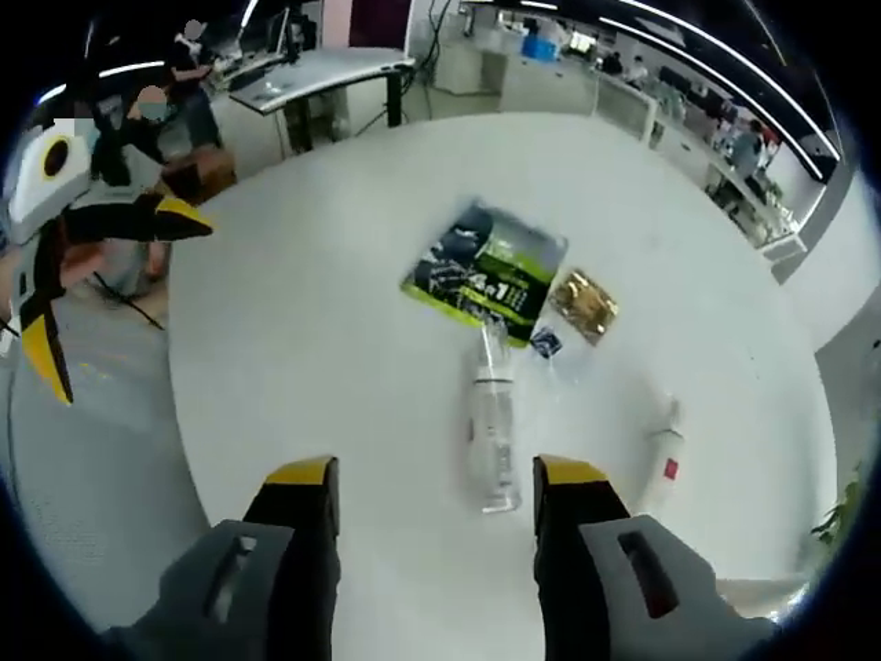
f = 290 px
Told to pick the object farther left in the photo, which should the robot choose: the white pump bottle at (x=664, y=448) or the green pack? The green pack
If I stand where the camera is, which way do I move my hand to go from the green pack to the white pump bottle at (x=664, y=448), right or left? Right
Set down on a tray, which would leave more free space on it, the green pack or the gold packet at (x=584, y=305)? The gold packet
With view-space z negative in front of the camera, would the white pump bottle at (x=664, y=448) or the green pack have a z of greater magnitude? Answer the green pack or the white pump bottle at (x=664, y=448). The green pack
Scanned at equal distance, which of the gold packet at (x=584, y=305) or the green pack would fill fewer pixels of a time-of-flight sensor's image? The gold packet
